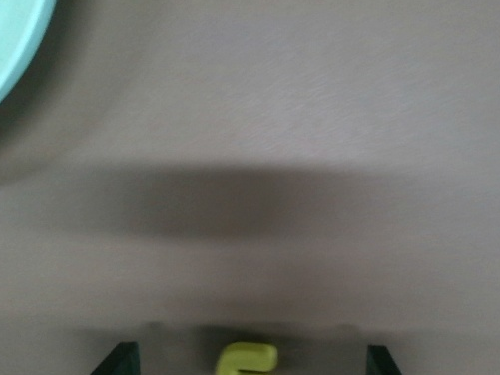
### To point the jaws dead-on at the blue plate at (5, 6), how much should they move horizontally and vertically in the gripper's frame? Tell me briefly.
Approximately 94mm to the left and 139mm up.

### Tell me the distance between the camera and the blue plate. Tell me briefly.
The camera is 145mm from the blue plate.

